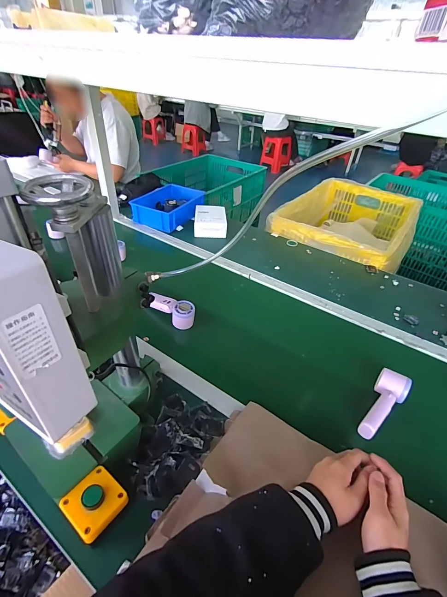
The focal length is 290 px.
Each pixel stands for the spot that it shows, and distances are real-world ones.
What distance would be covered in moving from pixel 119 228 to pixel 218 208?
0.431 metres

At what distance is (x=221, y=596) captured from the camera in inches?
12.75

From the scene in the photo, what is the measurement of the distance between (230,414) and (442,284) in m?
1.481

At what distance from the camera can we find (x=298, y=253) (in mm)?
1075

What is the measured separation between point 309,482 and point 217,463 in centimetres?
14.6

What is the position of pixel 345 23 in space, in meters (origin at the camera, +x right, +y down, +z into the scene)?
(0.140, -0.316, 0.336)

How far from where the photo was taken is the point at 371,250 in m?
0.988

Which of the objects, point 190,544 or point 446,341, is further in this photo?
point 446,341

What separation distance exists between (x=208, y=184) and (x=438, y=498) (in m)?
1.852

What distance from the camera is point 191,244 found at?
44.33 inches

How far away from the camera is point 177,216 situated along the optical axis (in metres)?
1.136

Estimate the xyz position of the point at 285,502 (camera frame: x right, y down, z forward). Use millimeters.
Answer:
(83, 271, 388)

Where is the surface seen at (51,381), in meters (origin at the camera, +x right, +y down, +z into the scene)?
(-0.129, 0.063, 0.220)

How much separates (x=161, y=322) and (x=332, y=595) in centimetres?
59.7

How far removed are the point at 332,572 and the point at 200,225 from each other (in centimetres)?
98.4

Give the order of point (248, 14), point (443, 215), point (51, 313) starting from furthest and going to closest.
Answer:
point (443, 215) → point (248, 14) → point (51, 313)

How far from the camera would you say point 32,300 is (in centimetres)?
19.2

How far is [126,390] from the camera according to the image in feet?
1.782

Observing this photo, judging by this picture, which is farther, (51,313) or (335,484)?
(335,484)

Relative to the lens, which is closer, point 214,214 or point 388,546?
point 388,546

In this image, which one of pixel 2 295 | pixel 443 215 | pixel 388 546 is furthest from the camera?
pixel 443 215

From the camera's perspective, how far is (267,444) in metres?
0.519

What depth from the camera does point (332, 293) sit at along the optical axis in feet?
2.948
